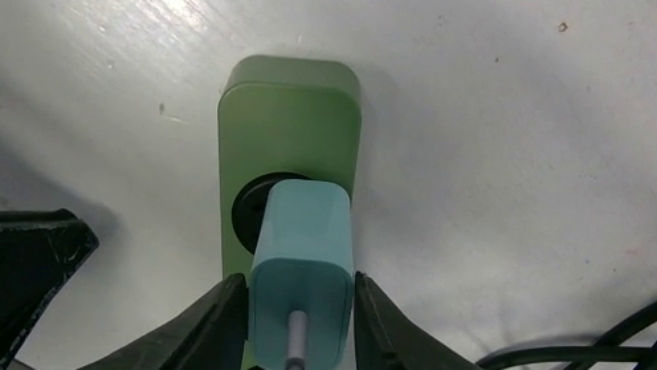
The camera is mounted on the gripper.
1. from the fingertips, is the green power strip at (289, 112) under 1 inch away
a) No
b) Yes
a
